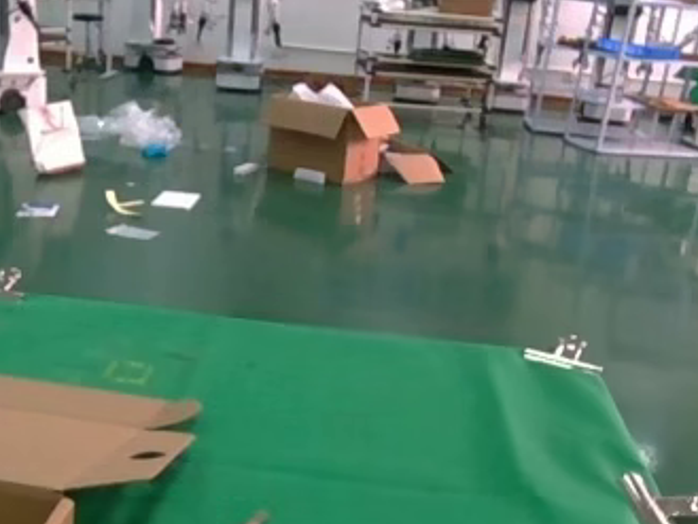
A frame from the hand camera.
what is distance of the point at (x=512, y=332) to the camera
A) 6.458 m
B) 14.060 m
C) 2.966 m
C
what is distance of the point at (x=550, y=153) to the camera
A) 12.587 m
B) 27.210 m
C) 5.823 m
C
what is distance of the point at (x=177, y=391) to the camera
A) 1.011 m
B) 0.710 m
B
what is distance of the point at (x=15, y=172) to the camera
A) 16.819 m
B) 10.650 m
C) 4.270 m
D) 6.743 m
C
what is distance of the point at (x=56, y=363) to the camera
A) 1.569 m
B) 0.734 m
B
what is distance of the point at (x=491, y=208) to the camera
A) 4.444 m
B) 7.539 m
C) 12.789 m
A
